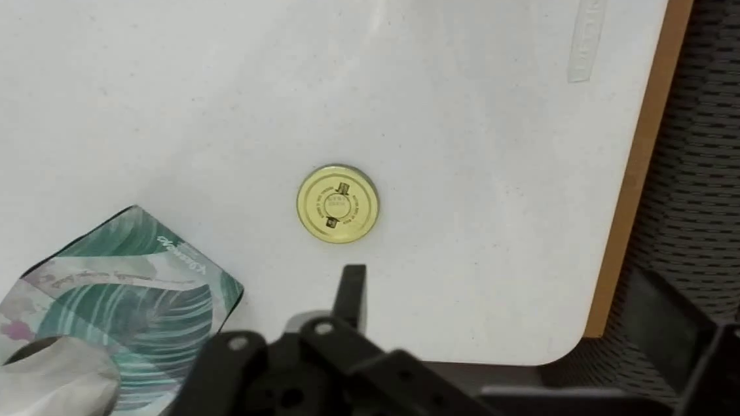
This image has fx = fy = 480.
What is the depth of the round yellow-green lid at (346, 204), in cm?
38.0
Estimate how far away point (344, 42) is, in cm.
34.6
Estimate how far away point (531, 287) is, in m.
0.43
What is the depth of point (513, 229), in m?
0.41
